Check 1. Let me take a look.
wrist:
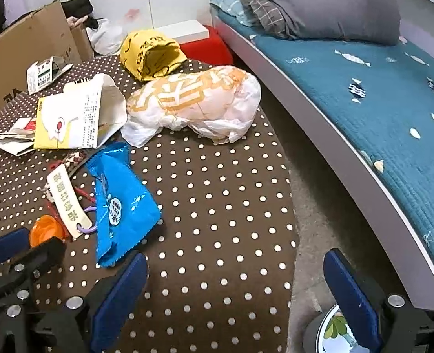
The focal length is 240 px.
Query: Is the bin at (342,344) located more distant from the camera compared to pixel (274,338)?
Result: yes
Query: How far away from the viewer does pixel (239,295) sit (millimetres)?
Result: approx. 125 mm
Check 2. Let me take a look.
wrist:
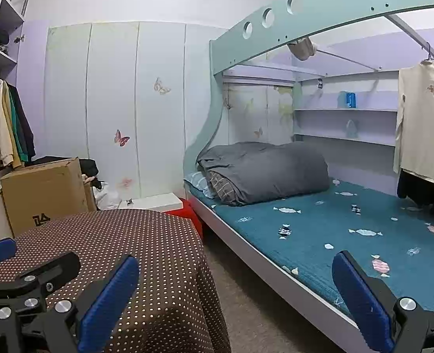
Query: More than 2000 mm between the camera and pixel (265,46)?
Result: no
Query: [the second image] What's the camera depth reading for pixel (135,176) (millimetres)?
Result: approx. 1888 mm
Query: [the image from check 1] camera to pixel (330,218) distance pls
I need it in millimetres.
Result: approx. 879 mm
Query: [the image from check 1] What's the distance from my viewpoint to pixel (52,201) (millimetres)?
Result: approx. 169 mm
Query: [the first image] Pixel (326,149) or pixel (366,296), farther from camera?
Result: pixel (326,149)
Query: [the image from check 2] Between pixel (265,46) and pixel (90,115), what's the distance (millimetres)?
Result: approx. 1346 mm
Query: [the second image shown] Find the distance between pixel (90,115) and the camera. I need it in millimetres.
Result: approx. 1650 mm
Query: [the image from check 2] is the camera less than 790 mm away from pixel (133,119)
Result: no
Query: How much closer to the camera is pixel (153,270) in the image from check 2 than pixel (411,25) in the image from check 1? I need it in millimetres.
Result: 575 mm
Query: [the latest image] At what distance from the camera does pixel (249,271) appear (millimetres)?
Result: approx. 1491 mm
